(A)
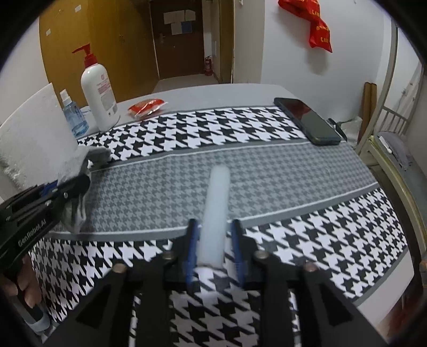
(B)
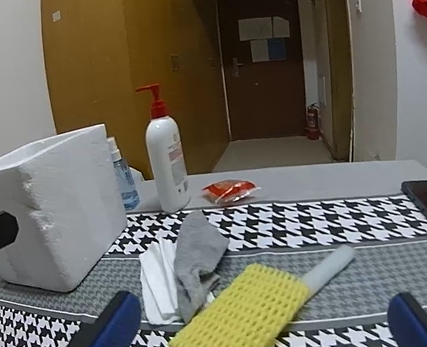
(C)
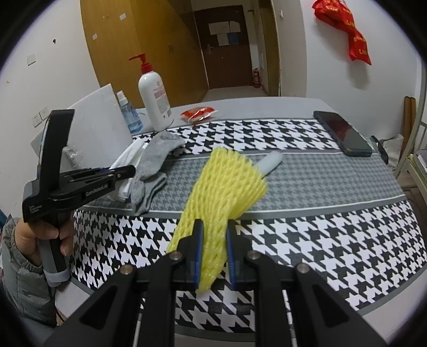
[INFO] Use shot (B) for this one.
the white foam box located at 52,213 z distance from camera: 29 centimeters
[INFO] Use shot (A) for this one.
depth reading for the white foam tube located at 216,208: 13 centimeters
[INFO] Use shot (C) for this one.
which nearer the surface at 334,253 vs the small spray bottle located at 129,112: the surface at 334,253
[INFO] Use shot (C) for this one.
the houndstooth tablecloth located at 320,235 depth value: 14 centimeters
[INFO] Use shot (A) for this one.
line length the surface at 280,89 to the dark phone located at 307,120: 21 centimeters
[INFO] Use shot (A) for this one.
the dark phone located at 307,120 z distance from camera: 25 centimeters
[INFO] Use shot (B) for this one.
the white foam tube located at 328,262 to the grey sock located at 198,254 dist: 13 centimeters
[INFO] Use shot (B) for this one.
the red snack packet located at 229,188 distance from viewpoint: 45 centimeters
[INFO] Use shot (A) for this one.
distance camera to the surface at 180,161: 21 centimeters
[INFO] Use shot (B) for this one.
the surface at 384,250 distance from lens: 28 centimeters
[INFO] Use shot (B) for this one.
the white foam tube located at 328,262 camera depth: 27 centimeters
